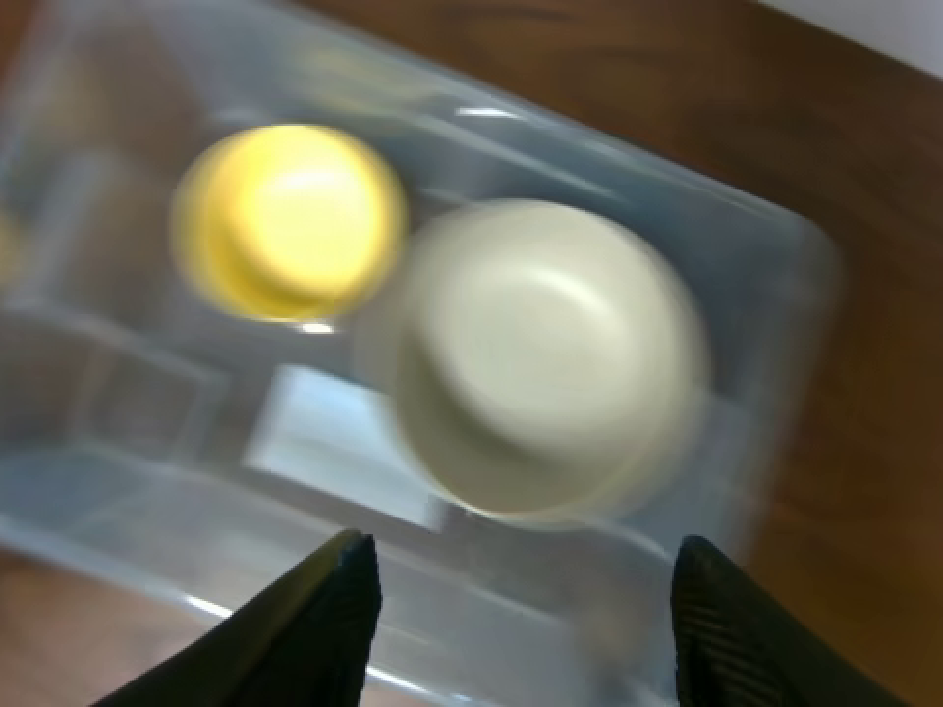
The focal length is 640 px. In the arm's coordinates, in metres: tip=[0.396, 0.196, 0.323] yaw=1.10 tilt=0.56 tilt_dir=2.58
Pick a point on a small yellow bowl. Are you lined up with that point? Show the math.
Small yellow bowl: pixel (289, 203)
Going straight down, the gripper lands at: (491, 472)
Offset right in the picture ≈ -0.133 m
Offset up in the picture ≈ 0.168 m
Picture right, in the arm's axes = (cos(yaw), sin(yaw)) = (cos(1.10), sin(1.10)) = (0.454, 0.891)
Picture up, in the arm's axes = (-sin(yaw), cos(yaw)) = (-0.891, 0.454)
Move = offset right × picture right + offset up × picture up = -0.133 × (0.454, 0.891) + 0.168 × (-0.891, 0.454) = (-0.210, -0.042) m
Goal = tip + move = (0.396, 0.196) + (-0.210, -0.042) = (0.186, 0.154) m
Distance to move = √((-0.210)² + (-0.042)²) = 0.214 m
Lined up (within 0.02 m)? 0.214 ≥ 0.02, so no
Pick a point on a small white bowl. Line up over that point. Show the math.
Small white bowl: pixel (537, 346)
Going straight down, the gripper lands at: (491, 472)
Offset right in the picture ≈ 0.027 m
Offset up in the picture ≈ 0.073 m
Picture right, in the arm's axes = (cos(yaw), sin(yaw)) = (cos(1.10), sin(1.10)) = (0.454, 0.891)
Picture up, in the arm's axes = (-sin(yaw), cos(yaw)) = (-0.891, 0.454)
Move = offset right × picture right + offset up × picture up = 0.027 × (0.454, 0.891) + 0.073 × (-0.891, 0.454) = (-0.053, 0.057) m
Goal = tip + move = (0.396, 0.196) + (-0.053, 0.057) = (0.343, 0.253) m
Distance to move = √((-0.053)² + 0.057²) = 0.078 m
Lined up to begin with (within 0.02 m)? 0.078 ≥ 0.02, so no
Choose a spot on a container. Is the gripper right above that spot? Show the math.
Container: pixel (144, 435)
Going straight down, the gripper lands at: (491, 472)
Offset right in the picture ≈ -0.226 m
Offset up in the picture ≈ 0.019 m
Picture right, in the arm's axes = (cos(yaw), sin(yaw)) = (cos(1.10), sin(1.10)) = (0.454, 0.891)
Picture up, in the arm's axes = (-sin(yaw), cos(yaw)) = (-0.891, 0.454)
Move = offset right × picture right + offset up × picture up = -0.226 × (0.454, 0.891) + 0.019 × (-0.891, 0.454) = (-0.120, -0.193) m
Goal = tip + move = (0.396, 0.196) + (-0.120, -0.193) = (0.276, 0.003) m
Distance to move = √((-0.120)² + (-0.193)²) = 0.227 m
Lined up (within 0.02 m)? 0.227 ≥ 0.02, so no
